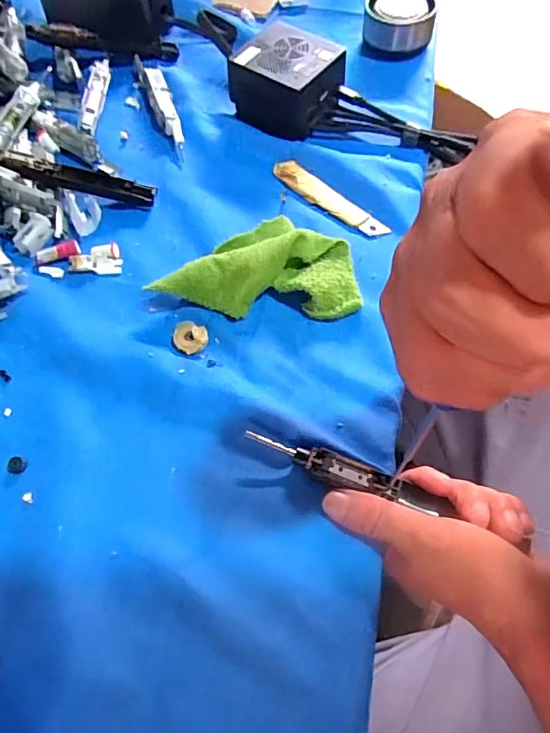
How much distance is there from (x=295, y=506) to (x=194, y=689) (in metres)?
0.11

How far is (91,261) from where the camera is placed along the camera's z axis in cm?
38.6

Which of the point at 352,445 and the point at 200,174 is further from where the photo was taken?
the point at 200,174

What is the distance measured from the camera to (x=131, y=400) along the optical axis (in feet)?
1.04

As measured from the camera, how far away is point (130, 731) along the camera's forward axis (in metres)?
0.23

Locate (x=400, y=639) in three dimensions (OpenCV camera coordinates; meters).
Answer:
(0.107, 0.233, 0.406)

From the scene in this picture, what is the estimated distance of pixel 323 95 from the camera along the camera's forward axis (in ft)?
1.46

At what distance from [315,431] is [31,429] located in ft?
0.59

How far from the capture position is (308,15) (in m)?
0.55

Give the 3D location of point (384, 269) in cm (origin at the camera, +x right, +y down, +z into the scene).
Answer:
(8.1, -7.1, 37.5)

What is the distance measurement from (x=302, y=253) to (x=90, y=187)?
18.4cm

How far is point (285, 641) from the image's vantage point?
0.822ft

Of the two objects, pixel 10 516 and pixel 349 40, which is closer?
pixel 10 516

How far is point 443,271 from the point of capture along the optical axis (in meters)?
0.13

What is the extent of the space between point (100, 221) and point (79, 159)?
82 millimetres

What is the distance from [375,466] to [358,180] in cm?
24.2

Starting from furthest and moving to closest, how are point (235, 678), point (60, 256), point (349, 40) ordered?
point (349, 40), point (60, 256), point (235, 678)

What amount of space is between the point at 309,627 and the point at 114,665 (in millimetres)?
103

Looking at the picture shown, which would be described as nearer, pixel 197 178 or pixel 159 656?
pixel 159 656

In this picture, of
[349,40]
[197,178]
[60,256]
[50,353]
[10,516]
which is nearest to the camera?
[10,516]

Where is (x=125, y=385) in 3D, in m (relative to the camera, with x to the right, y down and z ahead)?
(-0.097, 0.013, 0.321)

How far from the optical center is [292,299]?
0.36m

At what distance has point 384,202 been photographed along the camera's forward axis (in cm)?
40.2
